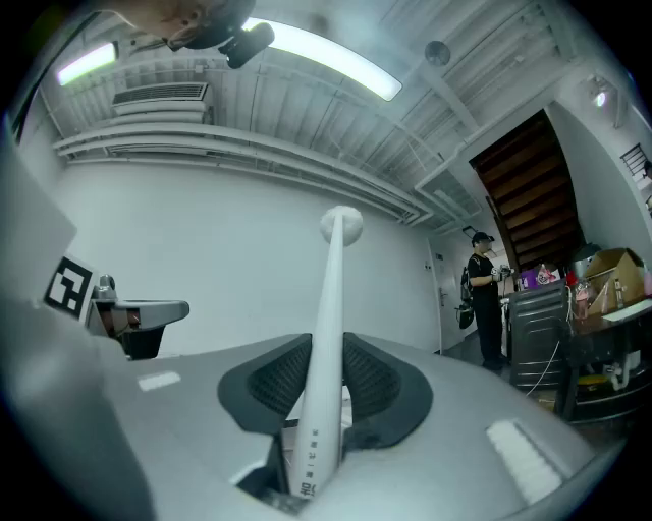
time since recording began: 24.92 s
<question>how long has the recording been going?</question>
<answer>24.92 s</answer>
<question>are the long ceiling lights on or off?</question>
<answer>they're on</answer>
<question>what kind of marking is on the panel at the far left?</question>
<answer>a black and white square marker</answer>
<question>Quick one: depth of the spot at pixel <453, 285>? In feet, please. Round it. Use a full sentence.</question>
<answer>The estimated depth of the spot at pixel <453, 285> from the camera is 9 feet.</answer>
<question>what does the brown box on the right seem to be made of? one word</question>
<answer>cardboard</answer>
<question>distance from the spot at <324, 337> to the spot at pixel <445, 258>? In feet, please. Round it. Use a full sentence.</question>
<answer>The segment joining the spot at <324, 337> and the spot at pixel <445, 258> has a length of 13 feet.</answer>
